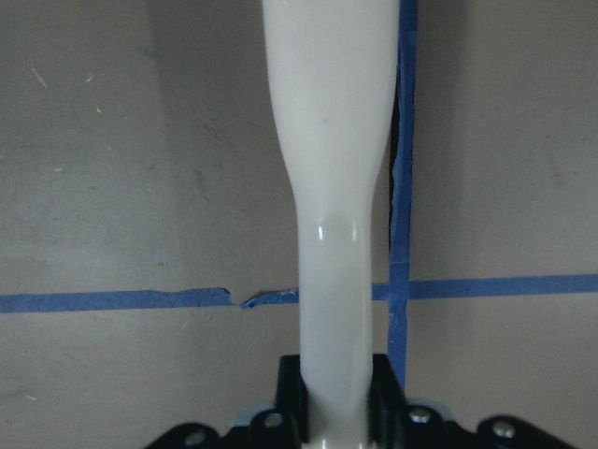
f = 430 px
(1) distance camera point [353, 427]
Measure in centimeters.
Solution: 13.7 cm
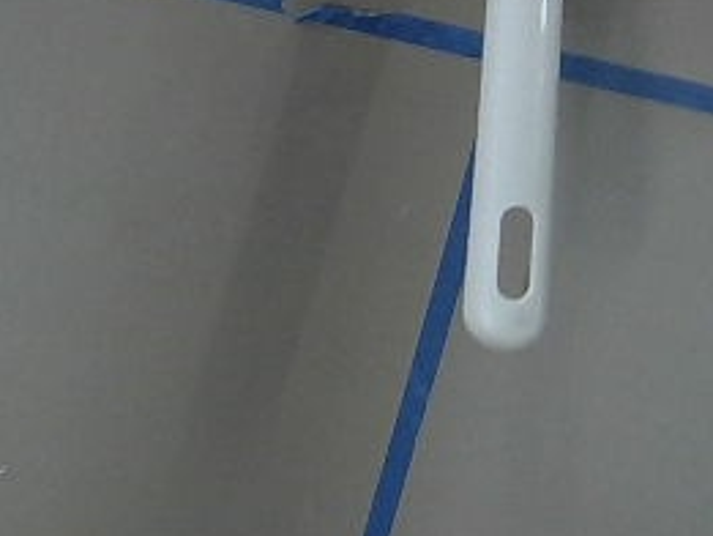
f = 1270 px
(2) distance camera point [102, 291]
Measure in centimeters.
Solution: 46.0 cm
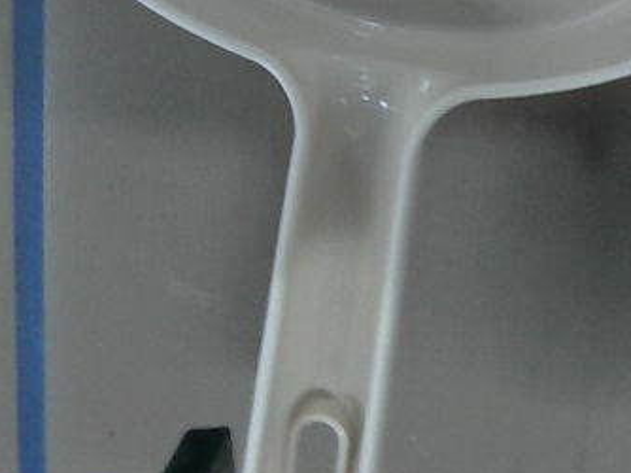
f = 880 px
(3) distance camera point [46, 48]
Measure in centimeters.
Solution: 28.6 cm
